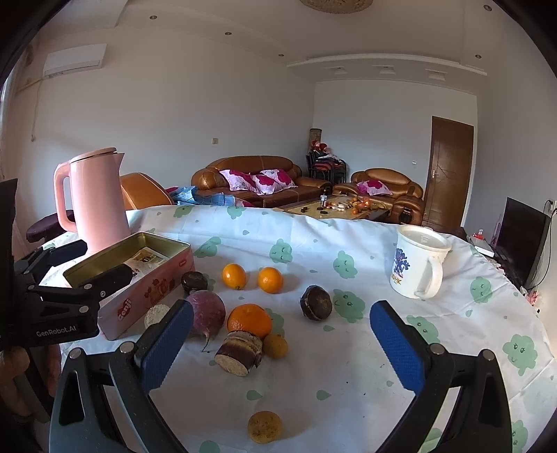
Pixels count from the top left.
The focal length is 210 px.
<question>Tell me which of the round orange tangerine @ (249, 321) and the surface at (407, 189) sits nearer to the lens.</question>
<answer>round orange tangerine @ (249, 321)</answer>
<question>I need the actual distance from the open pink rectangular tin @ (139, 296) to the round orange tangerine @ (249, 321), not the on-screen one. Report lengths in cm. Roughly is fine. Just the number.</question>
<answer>15</answer>
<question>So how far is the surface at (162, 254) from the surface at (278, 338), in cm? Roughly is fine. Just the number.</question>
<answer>29</answer>
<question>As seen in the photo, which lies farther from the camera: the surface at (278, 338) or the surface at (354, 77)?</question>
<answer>surface at (354, 77)</answer>
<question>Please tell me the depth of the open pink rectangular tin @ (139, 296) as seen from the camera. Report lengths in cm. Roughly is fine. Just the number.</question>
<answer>22</answer>
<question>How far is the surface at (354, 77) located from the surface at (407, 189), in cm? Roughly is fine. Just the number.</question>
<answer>259</answer>
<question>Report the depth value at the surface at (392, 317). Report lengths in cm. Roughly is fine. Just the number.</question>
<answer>9</answer>
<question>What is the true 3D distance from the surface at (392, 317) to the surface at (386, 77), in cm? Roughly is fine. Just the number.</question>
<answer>474</answer>
